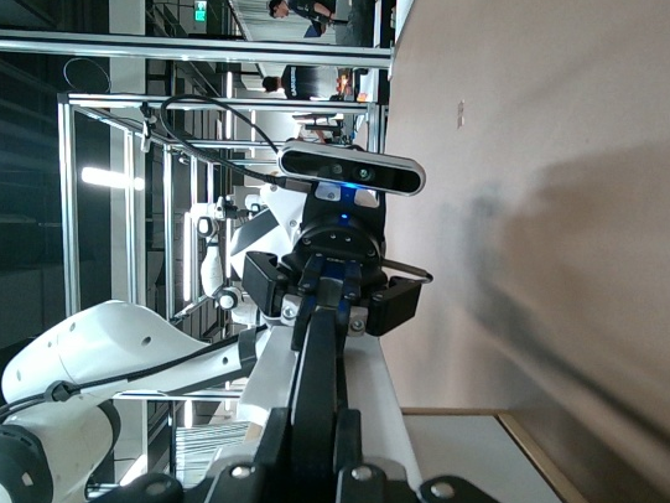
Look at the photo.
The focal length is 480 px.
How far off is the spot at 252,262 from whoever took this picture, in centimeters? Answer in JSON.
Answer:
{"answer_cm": 32.0}
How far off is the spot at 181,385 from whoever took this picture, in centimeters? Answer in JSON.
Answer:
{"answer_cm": 49.5}
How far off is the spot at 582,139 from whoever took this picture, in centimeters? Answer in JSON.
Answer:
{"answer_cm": 29.2}
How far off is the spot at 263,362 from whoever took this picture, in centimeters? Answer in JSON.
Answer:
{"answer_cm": 26.3}
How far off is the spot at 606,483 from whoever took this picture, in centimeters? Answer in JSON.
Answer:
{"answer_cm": 25.3}
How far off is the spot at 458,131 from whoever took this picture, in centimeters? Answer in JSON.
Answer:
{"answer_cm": 57.3}
